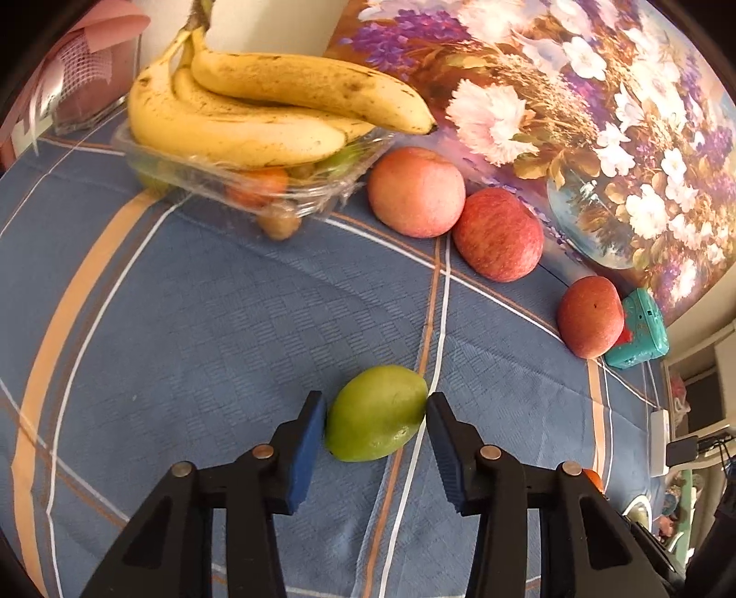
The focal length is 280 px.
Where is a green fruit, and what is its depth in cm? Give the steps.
Location: (374, 416)
Edge pixels: (338, 393), (412, 436)
Span in the image = √((412 − 338)² + (436 − 393)²) = 86 px
True span ≈ 3.8 cm
Distance = focal length × true span / span in the image = 280 × 3.8 / 86 = 12.4 cm
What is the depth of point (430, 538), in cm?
12.5
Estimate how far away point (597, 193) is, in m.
0.190
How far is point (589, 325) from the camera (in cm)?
20.0
